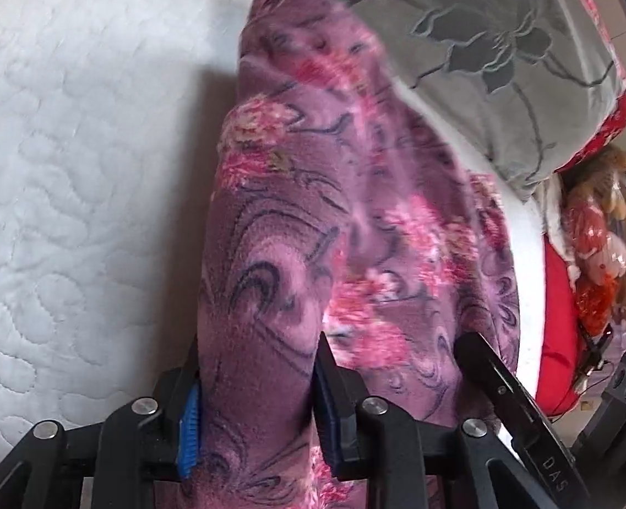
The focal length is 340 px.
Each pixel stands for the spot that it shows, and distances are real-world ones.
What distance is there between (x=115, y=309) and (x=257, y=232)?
2.58 inches

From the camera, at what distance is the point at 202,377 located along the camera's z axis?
8.7cm

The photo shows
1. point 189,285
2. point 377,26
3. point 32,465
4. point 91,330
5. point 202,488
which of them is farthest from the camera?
point 377,26

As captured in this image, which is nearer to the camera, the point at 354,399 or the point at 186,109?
the point at 354,399

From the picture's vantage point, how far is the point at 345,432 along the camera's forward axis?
7.2cm

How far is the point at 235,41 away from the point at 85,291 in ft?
0.534

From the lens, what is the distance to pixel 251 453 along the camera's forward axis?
0.083m

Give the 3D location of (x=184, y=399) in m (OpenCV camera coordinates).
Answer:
(-0.032, 0.037, 0.076)

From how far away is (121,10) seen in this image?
0.428ft

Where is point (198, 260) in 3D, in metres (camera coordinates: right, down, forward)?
(-0.047, 0.002, 0.135)

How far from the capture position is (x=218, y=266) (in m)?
0.093

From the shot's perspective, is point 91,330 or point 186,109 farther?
point 186,109

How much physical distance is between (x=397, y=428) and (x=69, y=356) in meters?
0.112

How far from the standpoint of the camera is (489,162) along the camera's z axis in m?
0.387

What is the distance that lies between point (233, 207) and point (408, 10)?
0.268m

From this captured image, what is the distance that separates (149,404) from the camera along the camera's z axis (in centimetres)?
7.1

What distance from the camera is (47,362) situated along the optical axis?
3.58 inches
